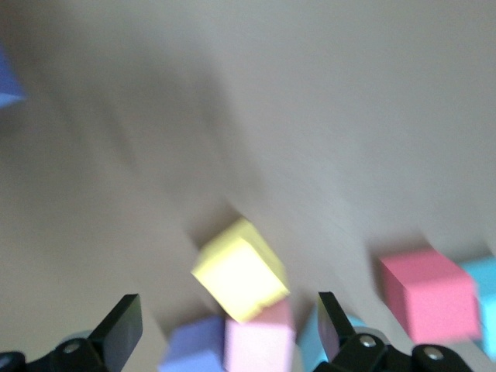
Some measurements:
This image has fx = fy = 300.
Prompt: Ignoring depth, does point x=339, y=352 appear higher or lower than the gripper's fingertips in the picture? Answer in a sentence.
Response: Point x=339, y=352 is lower in the picture.

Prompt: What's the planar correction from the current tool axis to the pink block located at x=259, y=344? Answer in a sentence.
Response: The horizontal and vertical correction to target the pink block located at x=259, y=344 is 0.021 meters to the right and 0.104 meters down.

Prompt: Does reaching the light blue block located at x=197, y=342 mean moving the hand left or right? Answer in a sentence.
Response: To center on the light blue block located at x=197, y=342, the arm must translate left.

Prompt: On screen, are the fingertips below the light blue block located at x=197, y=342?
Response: No.

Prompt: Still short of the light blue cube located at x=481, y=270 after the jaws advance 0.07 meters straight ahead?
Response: Yes.

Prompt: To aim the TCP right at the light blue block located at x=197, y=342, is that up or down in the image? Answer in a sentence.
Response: Aiming the end effector at the light blue block located at x=197, y=342 requires, in the camera image, a move down.

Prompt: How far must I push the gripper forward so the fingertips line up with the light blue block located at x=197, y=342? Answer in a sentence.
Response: Only counting the approach direction, the light blue block located at x=197, y=342 is forward of the fingertip plane by 0.135 meters.

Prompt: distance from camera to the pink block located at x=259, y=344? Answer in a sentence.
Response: The scene depth at the pink block located at x=259, y=344 is 0.285 meters.

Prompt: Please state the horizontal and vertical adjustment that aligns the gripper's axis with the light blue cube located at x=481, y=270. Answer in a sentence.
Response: Aligning the claw with the light blue cube located at x=481, y=270 in the gripper's own frame takes 0.253 meters to the right and 0.044 meters down.

